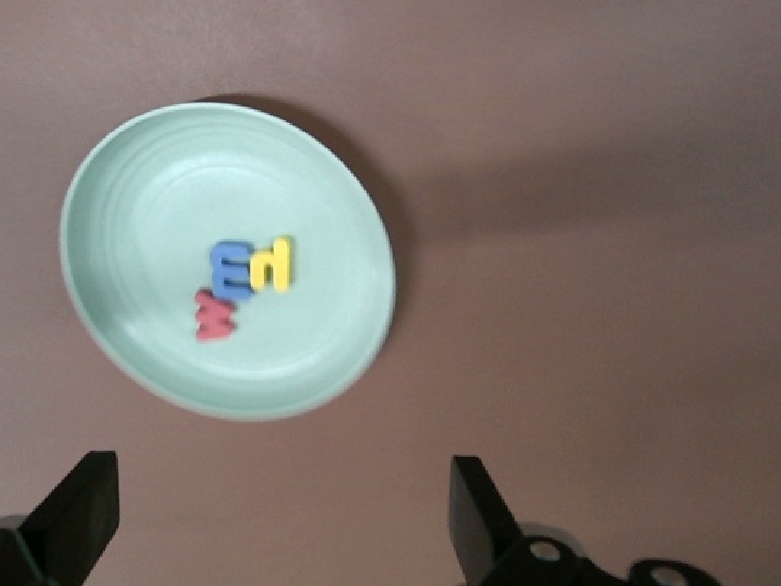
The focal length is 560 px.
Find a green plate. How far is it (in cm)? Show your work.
Pixel: (189, 177)
Endpoints: (104, 138), (351, 385)
Apparent span = sqrt((351 - 104)^2 + (385 - 138)^2) = 349 px
Real span: about 19.8 cm
Distance from the camera = focal length * real span / apparent span = 560 * 19.8 / 349 = 31.8 cm
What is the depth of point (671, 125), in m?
0.278
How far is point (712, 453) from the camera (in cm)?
35.1
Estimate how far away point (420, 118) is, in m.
0.297
